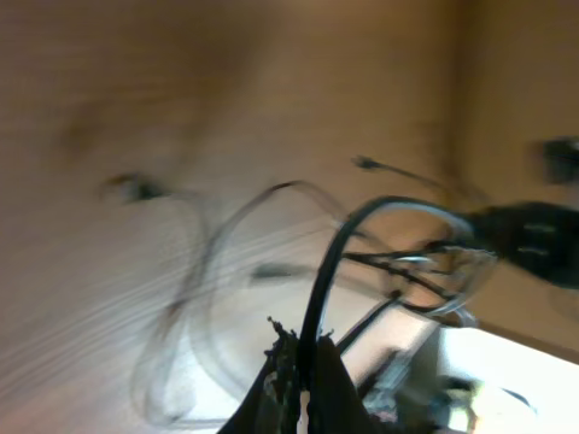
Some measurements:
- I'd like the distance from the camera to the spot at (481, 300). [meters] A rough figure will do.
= 0.99
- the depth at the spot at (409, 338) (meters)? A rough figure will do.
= 0.84
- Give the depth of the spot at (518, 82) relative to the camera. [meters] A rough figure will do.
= 0.81
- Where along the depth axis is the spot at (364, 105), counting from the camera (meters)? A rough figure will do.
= 0.55
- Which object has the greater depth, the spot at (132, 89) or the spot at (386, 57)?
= spot at (386, 57)
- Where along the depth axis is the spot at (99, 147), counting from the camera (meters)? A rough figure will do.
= 0.29
